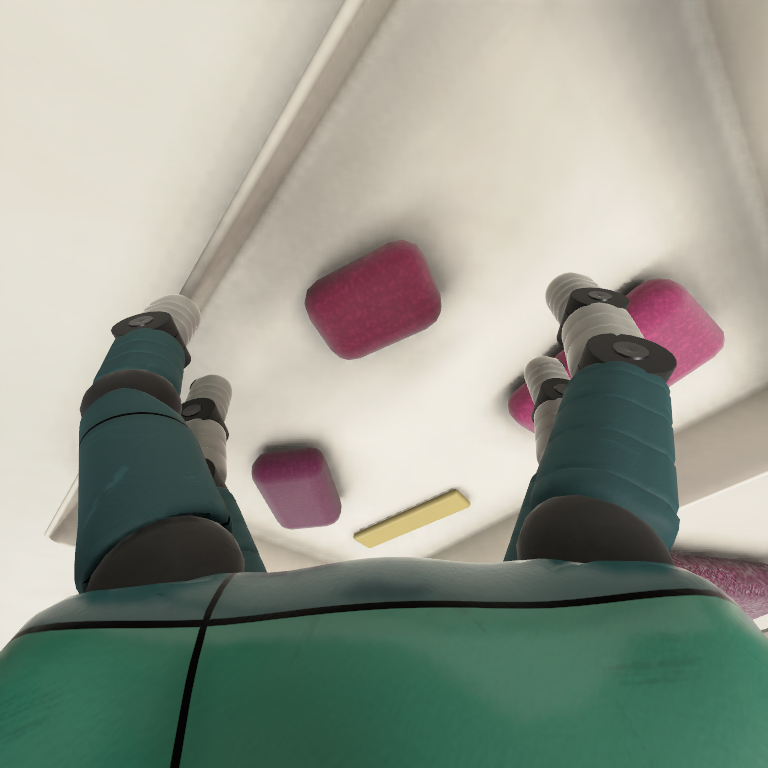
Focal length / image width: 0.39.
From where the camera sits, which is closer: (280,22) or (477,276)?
(280,22)

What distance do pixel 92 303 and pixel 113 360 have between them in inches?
6.26

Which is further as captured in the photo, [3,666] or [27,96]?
[27,96]

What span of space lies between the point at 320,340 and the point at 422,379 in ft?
0.248

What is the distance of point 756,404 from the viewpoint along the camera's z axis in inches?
9.37

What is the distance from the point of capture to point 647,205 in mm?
167

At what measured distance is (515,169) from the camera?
0.510ft

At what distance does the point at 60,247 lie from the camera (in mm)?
173

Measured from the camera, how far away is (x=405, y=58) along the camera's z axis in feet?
0.431

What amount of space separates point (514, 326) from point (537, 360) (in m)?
0.073

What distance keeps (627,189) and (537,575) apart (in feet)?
0.664

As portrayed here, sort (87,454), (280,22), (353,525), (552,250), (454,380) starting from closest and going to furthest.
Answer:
(87,454), (280,22), (552,250), (454,380), (353,525)

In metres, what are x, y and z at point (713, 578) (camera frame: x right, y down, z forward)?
(0.386, 0.228, 0.379)

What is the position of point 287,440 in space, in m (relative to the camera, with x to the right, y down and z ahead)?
(-0.078, 0.046, 0.262)

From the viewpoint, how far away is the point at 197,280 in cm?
12.7

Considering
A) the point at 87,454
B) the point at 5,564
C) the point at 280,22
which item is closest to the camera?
the point at 87,454

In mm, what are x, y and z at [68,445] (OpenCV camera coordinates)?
(-257, 50, 263)

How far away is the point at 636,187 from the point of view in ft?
0.530

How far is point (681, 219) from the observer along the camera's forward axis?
6.74 inches

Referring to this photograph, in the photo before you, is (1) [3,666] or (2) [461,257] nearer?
(1) [3,666]

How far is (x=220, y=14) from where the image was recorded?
4.93 inches

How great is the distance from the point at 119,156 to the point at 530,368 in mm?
212

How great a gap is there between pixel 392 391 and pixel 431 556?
25.2 cm
